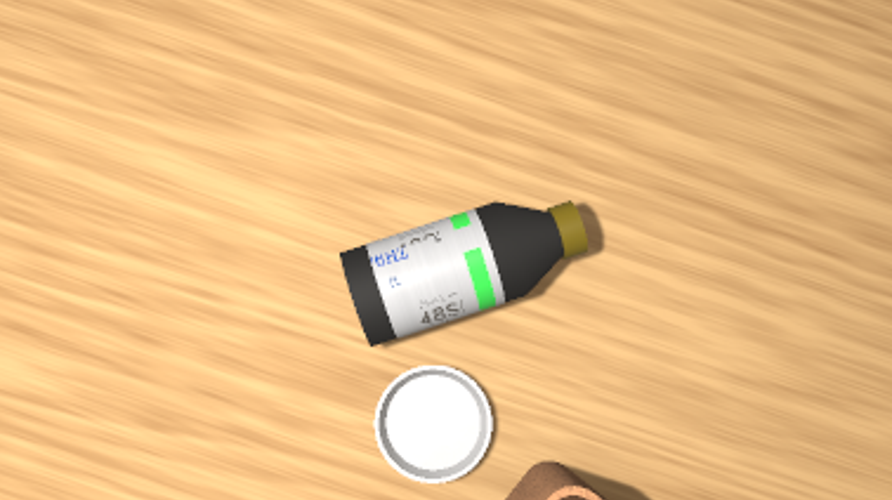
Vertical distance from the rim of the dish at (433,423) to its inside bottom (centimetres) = 1
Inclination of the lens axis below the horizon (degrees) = 84
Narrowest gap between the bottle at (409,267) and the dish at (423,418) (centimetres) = 2
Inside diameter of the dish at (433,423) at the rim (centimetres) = 6
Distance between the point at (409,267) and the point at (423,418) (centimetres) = 10
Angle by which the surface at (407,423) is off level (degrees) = 0
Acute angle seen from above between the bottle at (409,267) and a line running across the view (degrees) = 18
